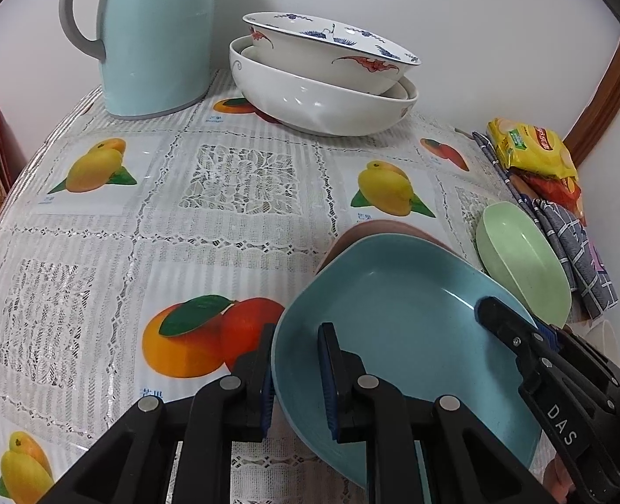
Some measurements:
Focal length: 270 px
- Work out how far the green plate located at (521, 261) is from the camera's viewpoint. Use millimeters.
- ~236 mm
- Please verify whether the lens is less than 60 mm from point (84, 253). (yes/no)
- no
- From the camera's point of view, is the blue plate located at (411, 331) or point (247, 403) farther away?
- the blue plate located at (411, 331)
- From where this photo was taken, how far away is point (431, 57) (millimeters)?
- ~303 mm
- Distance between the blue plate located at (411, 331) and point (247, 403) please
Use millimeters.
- ~108 mm
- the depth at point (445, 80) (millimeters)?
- ~337 mm
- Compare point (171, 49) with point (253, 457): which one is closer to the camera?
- point (253, 457)
